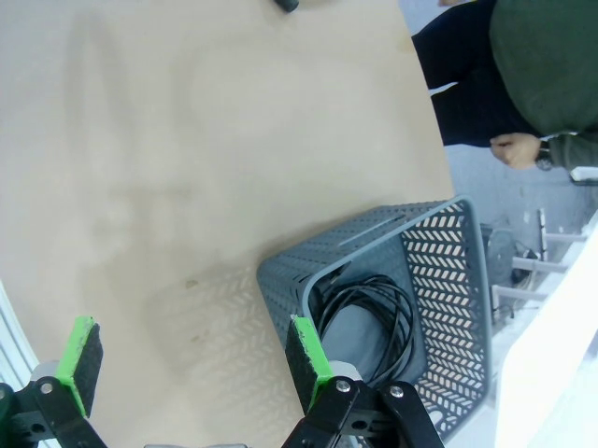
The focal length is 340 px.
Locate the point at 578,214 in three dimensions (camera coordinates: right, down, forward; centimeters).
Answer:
(200.4, -14.4, 178.7)

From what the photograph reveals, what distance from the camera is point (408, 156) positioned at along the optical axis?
34.1cm

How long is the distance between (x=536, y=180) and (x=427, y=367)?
188.1 centimetres

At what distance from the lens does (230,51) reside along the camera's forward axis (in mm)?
338

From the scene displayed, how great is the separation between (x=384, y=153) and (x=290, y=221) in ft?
0.400

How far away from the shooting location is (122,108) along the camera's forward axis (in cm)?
31.3

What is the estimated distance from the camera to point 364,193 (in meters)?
0.341

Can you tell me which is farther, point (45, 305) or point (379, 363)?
point (379, 363)

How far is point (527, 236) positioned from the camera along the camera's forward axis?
1679mm

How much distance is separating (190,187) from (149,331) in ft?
0.523

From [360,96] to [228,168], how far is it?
159mm

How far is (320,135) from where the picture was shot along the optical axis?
340mm

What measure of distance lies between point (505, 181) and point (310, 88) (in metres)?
1.764

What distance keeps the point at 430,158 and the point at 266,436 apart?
0.360 meters

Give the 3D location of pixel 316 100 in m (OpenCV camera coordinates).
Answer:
(0.024, -0.141, 0.340)

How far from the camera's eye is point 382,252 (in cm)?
38.4

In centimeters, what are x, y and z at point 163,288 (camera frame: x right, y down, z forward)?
(-13.5, 5.7, 33.7)

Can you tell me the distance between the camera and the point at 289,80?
339 mm

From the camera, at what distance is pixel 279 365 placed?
34.2 centimetres
